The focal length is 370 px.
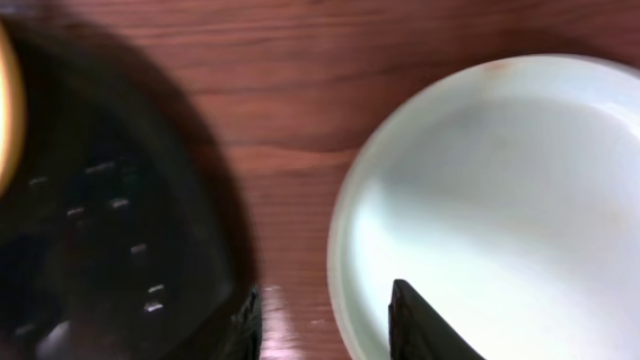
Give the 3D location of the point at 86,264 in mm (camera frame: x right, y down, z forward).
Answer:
(-131, 48, 205)

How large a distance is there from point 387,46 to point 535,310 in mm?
157

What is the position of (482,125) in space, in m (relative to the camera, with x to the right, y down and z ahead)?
(0.084, -0.028, 0.187)

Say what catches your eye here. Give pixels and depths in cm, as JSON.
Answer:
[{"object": "plate", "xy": [527, 191], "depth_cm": 18.5}]

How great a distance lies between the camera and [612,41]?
0.620ft

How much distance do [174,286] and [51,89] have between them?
136 mm

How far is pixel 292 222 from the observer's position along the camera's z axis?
198 mm

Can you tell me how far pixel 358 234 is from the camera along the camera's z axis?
192 mm

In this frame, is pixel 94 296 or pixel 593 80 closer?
pixel 593 80

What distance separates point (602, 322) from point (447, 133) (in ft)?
0.39

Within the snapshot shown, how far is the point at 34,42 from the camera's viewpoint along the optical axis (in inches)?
8.08

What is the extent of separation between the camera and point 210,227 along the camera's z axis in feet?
0.65

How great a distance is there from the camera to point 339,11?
20.3cm

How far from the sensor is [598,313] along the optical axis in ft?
0.59

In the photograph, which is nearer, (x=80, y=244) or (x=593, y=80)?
(x=593, y=80)

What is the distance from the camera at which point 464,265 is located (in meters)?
0.19
